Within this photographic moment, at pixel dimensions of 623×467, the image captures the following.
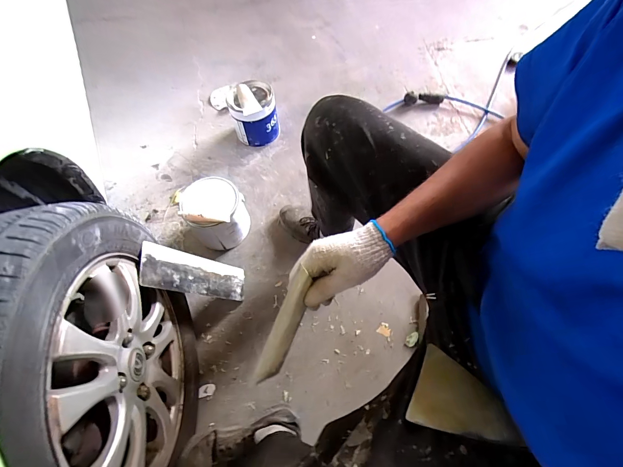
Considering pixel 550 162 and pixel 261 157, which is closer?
pixel 550 162

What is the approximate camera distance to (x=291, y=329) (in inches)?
15.19

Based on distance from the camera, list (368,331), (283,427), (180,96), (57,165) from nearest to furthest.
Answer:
(57,165) → (283,427) → (368,331) → (180,96)

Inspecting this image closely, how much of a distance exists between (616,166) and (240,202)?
0.77 m

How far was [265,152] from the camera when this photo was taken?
1.11 metres

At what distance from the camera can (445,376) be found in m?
0.38

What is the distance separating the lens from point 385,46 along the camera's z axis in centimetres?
142.2

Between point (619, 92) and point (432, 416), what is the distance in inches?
12.78

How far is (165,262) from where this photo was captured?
0.66 meters

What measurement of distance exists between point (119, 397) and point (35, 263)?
241 mm

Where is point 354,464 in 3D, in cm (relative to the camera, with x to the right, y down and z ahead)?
(4.0, 21.3, 29.5)

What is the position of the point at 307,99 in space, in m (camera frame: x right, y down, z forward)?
(-0.014, -0.521, 1.238)

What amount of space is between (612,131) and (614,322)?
0.401 feet

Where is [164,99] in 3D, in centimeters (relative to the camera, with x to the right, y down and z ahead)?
(-60.2, -54.9, 131.1)

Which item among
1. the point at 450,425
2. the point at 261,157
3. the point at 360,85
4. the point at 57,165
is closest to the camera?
the point at 450,425

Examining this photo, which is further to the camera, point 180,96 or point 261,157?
point 180,96

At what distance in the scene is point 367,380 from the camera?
2.447 ft

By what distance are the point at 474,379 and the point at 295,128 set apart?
3.223 feet

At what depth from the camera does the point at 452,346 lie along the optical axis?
0.42 metres

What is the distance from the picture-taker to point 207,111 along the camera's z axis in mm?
1242

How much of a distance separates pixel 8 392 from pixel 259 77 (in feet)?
4.63

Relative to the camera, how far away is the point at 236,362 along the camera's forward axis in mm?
786
